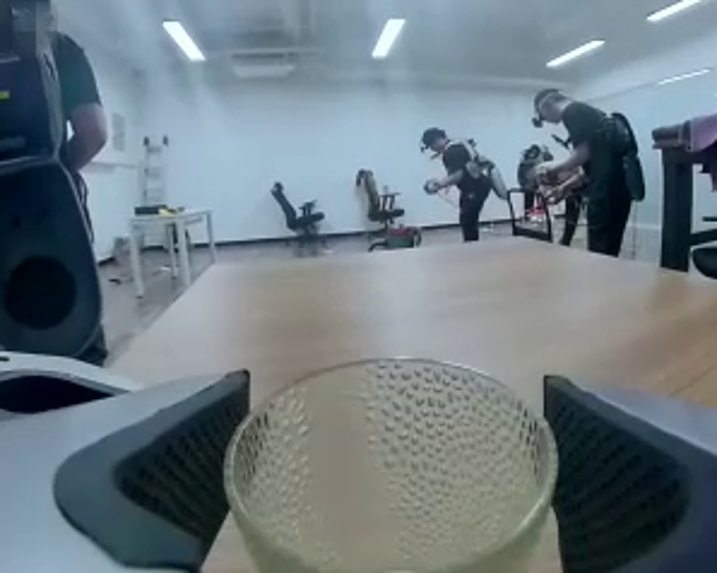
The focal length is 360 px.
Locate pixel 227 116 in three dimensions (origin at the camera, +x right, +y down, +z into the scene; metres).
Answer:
(-2.198, -2.662, 5.316)

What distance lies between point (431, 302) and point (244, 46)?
18.350ft

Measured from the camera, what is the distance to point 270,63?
4.93 metres

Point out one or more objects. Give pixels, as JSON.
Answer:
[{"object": "cup", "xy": [390, 550]}, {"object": "hall", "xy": [13, 119]}]

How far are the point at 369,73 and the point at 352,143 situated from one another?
118.3cm

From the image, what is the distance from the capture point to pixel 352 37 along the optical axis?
4612 mm

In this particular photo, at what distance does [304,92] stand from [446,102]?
92.95 inches

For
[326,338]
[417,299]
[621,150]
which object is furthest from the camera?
[621,150]

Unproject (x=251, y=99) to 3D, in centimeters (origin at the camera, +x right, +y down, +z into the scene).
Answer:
(-179.4, -292.0, 522.8)

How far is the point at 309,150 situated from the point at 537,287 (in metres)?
5.54

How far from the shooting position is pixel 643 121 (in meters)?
3.85

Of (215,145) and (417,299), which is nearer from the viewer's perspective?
(417,299)

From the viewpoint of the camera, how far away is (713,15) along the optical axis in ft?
7.84

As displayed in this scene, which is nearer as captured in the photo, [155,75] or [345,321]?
[345,321]

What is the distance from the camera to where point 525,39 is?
14.930 ft

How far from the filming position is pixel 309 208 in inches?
228.31

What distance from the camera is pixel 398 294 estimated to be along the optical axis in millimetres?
577

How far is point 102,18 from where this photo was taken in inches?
131.39
